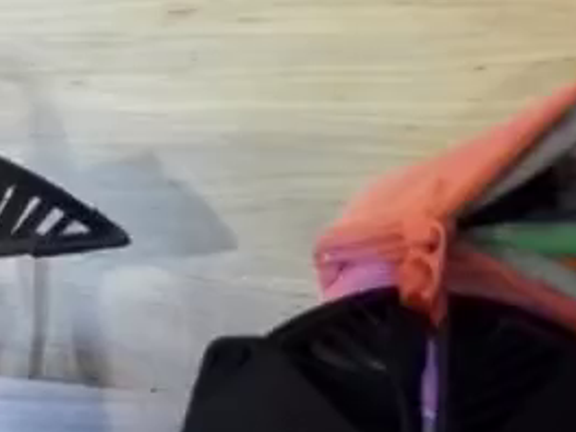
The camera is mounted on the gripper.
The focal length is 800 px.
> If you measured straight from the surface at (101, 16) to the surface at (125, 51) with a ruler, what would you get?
It's about 0.02 m.
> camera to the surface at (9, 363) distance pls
Somewhere near 0.33 m.
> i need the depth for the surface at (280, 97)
The camera is 0.30 m from the surface at (280, 97).
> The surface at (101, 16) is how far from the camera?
Roughly 0.34 m.
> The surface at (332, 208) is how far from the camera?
Looks like 0.29 m.
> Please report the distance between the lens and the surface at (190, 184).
0.31 m.
